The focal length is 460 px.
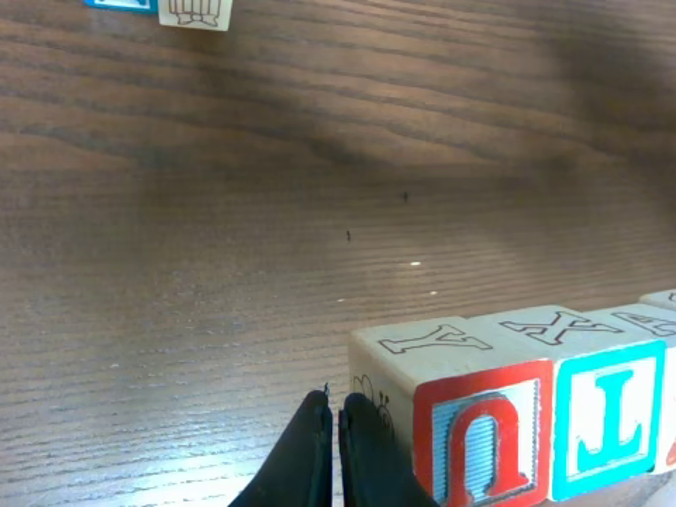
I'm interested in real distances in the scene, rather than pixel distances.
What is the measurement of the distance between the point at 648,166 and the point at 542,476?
0.28 meters

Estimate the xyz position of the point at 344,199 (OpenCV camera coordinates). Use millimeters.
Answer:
(3, -26, 224)

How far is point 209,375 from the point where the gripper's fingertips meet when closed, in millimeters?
116

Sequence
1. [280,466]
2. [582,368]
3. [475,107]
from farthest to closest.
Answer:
[475,107] → [582,368] → [280,466]

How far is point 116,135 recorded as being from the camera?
19.5cm

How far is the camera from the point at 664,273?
0.940 feet

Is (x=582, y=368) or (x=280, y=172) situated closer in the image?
(x=582, y=368)

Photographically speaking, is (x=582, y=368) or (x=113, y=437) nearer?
(x=582, y=368)

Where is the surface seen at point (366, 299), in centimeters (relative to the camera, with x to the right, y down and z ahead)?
(1.4, 2.2, 22.2)

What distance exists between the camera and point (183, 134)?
203 mm

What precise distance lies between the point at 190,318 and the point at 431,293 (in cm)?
11.7

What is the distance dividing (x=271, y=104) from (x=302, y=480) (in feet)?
0.62

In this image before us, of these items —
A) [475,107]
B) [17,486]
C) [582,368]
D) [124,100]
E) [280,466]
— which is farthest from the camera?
[475,107]

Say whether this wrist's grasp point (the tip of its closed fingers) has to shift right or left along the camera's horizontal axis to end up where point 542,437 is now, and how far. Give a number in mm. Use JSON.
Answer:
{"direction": "right", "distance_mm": 38}

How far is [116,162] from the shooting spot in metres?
0.19

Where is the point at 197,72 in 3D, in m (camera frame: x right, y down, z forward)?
(-0.064, -0.083, 0.208)

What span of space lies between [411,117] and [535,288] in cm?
11.6

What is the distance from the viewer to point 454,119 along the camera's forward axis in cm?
24.9

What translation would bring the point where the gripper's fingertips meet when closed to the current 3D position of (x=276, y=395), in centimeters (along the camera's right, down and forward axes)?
(-2.7, 2.9, 10.9)

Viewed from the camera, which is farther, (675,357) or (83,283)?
(83,283)

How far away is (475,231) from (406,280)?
50 mm

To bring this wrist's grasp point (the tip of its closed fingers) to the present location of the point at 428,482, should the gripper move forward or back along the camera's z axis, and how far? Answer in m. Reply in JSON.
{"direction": "back", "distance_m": 0.017}

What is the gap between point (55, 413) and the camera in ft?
0.58

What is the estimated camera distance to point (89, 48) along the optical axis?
19.5 cm

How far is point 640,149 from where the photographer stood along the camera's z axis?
11.48 inches

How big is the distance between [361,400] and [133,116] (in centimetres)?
16.9

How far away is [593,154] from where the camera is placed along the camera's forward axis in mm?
279
